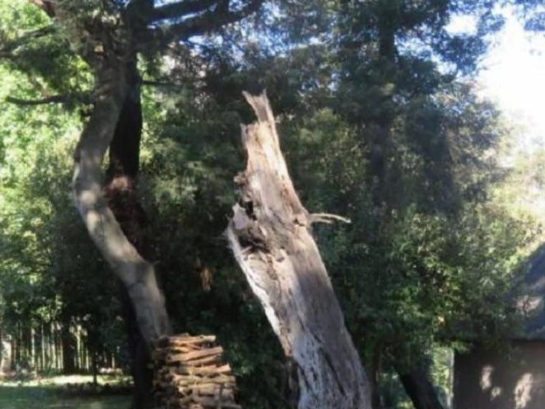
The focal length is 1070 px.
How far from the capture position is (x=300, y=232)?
471 inches

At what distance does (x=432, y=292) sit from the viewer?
17407 millimetres

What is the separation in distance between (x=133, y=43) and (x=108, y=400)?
7.44 metres

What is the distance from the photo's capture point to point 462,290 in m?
17.5

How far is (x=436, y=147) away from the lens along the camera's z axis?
64.4ft

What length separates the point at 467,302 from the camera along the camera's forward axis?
17.7 m

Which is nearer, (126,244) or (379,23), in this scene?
(126,244)

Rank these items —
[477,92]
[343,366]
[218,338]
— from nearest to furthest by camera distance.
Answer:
[343,366] < [218,338] < [477,92]

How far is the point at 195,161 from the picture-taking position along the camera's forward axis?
52.1 feet

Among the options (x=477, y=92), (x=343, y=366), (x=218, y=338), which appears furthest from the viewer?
(x=477, y=92)

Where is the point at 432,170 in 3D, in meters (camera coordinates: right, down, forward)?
(3.03, -0.64, 20.21)

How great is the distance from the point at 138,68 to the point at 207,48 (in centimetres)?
117

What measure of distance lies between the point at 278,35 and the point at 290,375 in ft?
20.1

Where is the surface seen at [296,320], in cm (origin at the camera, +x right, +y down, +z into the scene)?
(26, 126, 1165)

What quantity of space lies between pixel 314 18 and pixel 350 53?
320cm

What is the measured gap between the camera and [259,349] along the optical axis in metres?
17.5

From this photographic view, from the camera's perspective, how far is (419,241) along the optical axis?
56.9 ft

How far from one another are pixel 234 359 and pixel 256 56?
474cm

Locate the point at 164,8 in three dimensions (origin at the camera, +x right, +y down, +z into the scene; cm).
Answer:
(-156, -284, 1589)

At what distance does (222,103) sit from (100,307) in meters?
5.40

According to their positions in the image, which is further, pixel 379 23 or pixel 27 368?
pixel 379 23

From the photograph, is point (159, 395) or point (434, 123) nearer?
point (159, 395)

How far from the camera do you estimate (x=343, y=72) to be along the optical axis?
745 inches
